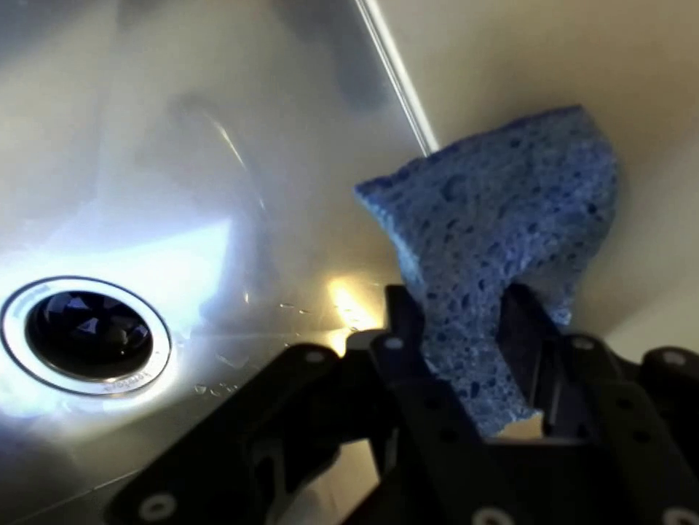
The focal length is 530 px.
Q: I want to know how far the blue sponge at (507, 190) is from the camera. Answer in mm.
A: About 156 mm.
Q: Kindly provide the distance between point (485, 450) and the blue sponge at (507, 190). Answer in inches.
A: Estimated: 3.6 in.
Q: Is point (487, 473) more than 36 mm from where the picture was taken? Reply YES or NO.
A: YES
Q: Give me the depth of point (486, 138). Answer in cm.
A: The depth is 15.3 cm.
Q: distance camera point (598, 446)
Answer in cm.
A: It's 8.8 cm away.
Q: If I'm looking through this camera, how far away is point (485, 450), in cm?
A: 8.3 cm.
